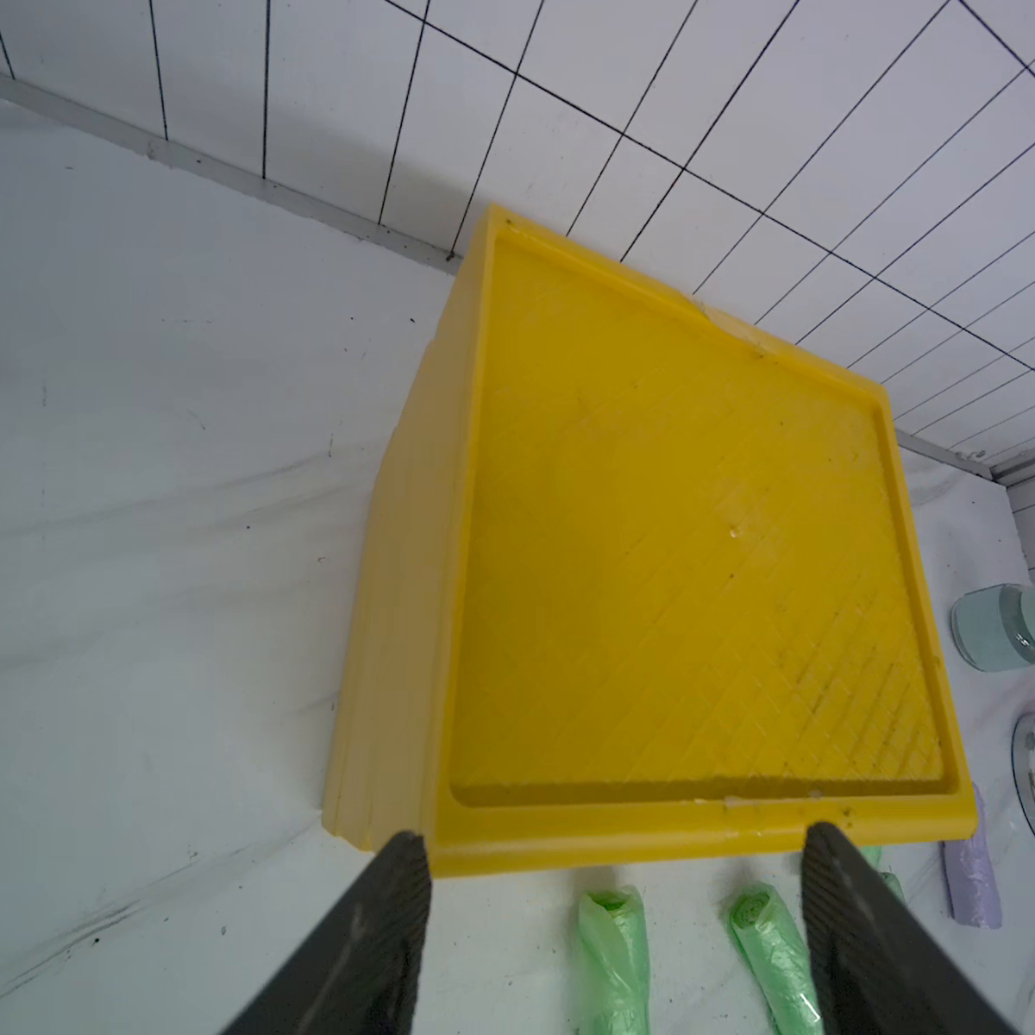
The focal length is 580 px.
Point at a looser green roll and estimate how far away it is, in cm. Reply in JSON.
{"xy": [611, 932], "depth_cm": 32.1}
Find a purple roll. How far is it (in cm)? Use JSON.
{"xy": [973, 889], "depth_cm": 48.3}
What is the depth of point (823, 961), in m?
0.083
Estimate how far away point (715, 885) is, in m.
0.399
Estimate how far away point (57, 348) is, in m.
0.308
